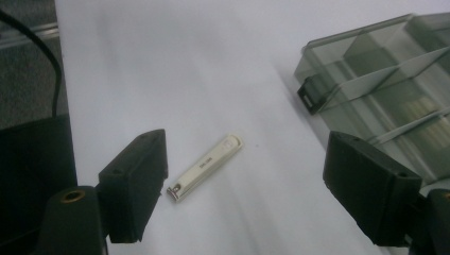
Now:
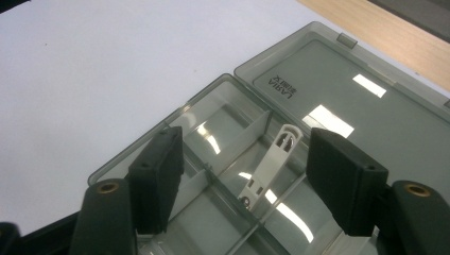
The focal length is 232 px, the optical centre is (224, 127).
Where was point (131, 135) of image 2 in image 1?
[303, 42]
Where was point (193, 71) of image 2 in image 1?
[355, 17]
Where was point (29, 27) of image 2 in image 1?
out of view
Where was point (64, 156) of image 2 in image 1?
[250, 39]
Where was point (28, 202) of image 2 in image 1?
[223, 58]
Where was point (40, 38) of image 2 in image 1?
out of view
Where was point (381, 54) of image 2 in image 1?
out of view
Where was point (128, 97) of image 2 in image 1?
[302, 17]
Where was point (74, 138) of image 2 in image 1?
[258, 30]
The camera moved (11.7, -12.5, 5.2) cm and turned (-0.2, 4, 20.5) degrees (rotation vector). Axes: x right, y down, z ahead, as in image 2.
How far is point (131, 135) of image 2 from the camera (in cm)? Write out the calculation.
Match in image 1: (303, 42)
Lens distortion: small
With the camera's turn undone = (303, 42) rotated by (0.2, -4, -20.5) degrees = (252, 23)
Disparity in x = 252 - 131 = 121 px
Pixels from centre = 252 - 224 = 28 px
Depth = (focal length * move right - pixels from centre * move ahead) / disparity = (232 * 11.7 - 28 * 5.2) / 121 = (2714.4 - 145.6) / 121 = 2568.8 / 121 = 21.2 cm
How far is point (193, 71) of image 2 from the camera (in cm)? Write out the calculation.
Match in image 1: (355, 17)
Lens distortion: small
With the camera's turn undone = (355, 17) rotated by (0.2, -4, -20.5) degrees = (290, -16)
Disparity in x = 290 - 193 = 97 px
Pixels from centre = 290 - 224 = 66 px
Depth = (focal length * move right - pixels from centre * move ahead) / disparity = (232 * 11.7 - 66 * 5.2) / 97 = (2714.4 - 343.2) / 97 = 2371.2 / 97 = 24.4 cm
